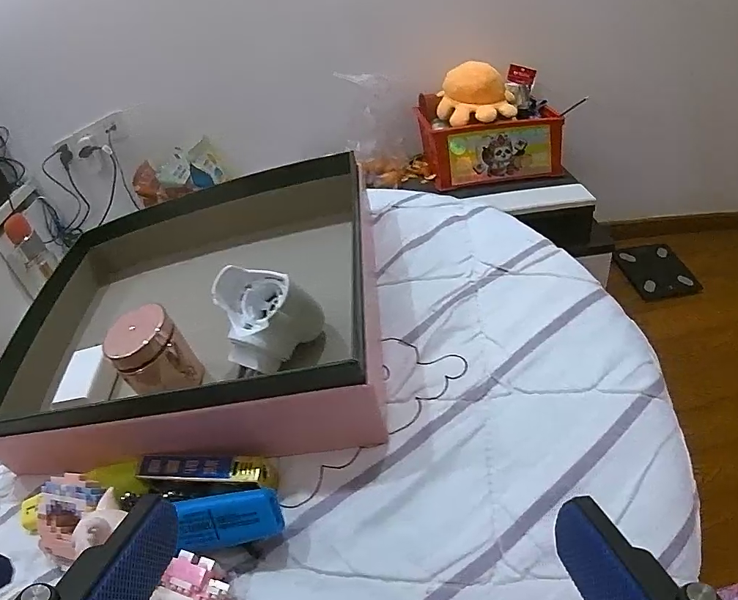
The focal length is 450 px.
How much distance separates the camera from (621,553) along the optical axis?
0.234 feet

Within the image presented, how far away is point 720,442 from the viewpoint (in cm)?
82.3

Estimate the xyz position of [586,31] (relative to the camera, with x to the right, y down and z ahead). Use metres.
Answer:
(0.593, -0.775, 0.995)

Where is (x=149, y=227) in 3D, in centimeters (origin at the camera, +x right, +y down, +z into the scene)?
(-20.6, -7.5, 39.0)

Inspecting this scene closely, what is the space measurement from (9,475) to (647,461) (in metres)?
0.417

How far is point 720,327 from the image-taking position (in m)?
1.079

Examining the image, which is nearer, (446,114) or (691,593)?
(691,593)

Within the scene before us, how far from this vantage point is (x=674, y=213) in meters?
1.389

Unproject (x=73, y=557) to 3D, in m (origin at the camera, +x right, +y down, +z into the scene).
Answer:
(-0.160, 0.130, 0.175)

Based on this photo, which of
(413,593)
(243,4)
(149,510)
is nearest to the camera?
(149,510)

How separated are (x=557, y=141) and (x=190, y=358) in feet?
3.293

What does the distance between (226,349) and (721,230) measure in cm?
194.1

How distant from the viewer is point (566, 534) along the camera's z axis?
0.094 metres

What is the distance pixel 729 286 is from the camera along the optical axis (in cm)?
119.8

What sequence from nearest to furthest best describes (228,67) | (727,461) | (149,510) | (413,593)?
(149,510) < (413,593) < (727,461) < (228,67)

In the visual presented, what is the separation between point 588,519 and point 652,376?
0.169 m

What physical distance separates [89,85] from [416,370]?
1263 mm

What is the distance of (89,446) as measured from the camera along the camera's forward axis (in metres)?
0.216

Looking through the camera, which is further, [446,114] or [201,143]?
[201,143]

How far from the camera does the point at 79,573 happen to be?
6.3 cm

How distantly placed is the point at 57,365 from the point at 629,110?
4.913ft

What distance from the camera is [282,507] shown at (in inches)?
7.84

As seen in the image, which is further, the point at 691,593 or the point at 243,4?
the point at 243,4
